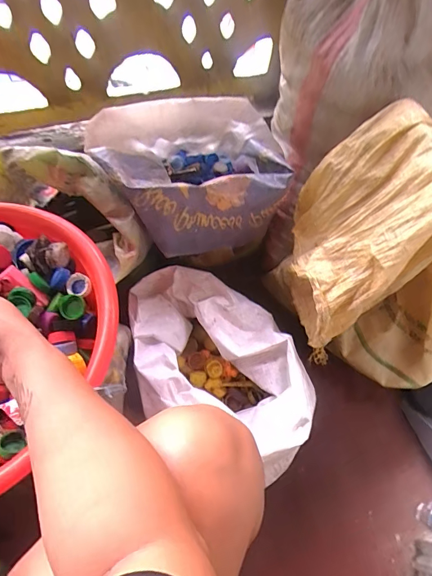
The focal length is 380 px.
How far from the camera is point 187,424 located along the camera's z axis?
0.321m

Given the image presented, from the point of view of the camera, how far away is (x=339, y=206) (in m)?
0.587

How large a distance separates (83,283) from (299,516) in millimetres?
554

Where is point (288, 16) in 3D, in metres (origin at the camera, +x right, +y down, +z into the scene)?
(0.126, -0.473, 0.655)

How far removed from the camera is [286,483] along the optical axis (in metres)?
0.687

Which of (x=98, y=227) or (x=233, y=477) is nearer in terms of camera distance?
(x=233, y=477)

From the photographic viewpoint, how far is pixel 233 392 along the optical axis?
69.1cm

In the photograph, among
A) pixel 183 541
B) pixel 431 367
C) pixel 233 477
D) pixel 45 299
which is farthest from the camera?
pixel 431 367

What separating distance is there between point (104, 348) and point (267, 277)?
20.99 inches

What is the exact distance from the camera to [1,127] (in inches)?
33.08

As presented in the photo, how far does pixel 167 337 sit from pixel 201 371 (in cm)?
9.5

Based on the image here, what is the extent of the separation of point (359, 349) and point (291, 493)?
289 mm

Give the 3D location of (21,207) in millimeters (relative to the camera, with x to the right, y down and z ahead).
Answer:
(-275, -114, 532)

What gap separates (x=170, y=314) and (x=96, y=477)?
45.5cm

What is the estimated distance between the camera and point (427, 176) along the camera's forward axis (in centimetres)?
48.9

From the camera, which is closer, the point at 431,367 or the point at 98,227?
the point at 431,367

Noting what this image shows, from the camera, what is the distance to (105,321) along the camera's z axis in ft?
1.452

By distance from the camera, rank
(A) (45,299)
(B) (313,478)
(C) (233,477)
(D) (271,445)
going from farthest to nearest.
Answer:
(B) (313,478)
(D) (271,445)
(A) (45,299)
(C) (233,477)

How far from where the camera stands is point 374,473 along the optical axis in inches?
28.26

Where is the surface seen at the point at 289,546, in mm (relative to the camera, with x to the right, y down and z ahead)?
(127, 448, 655)

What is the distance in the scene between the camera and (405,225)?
0.488 meters

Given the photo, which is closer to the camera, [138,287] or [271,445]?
[271,445]

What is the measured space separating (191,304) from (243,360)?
13.9 centimetres
